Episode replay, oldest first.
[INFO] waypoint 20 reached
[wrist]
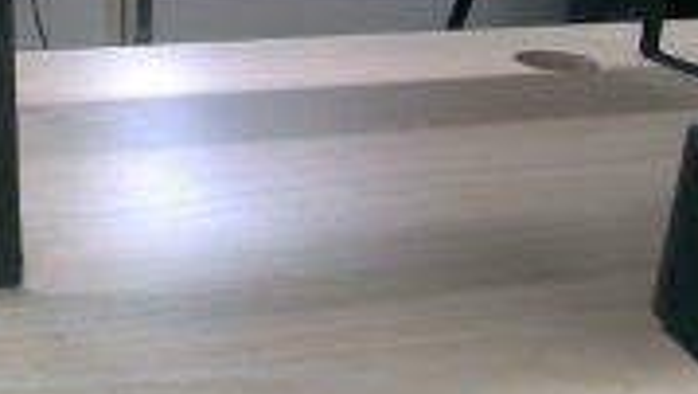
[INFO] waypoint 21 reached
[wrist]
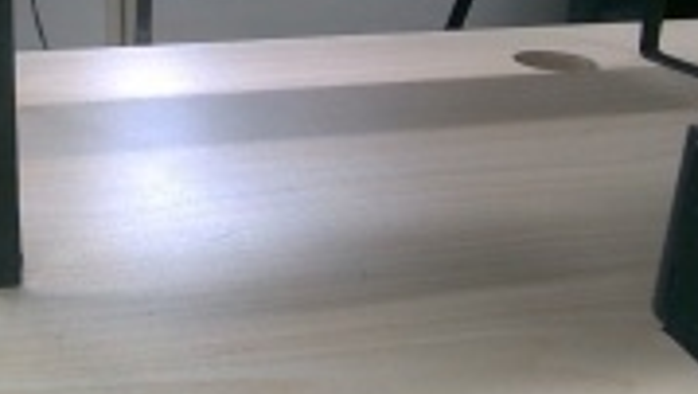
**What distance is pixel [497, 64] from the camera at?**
22.6 inches

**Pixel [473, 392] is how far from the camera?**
9.9 inches

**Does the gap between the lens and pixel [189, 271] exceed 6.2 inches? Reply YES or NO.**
YES

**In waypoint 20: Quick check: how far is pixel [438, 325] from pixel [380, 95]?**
9.3 inches

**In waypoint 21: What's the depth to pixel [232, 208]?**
13.5 inches

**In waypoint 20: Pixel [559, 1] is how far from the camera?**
73.6 inches

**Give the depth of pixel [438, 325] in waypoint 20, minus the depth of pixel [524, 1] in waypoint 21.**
-61.3 inches

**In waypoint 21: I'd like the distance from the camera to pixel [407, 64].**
22.0 inches

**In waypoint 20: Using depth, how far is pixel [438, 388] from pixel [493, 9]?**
64.8 inches

